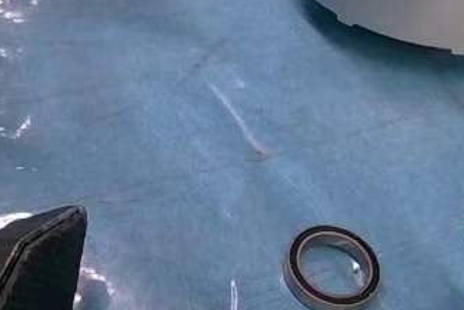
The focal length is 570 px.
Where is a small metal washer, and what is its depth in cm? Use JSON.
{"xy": [314, 297], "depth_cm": 11.5}
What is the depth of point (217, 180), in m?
0.139
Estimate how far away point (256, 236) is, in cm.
12.8
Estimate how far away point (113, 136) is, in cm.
14.6
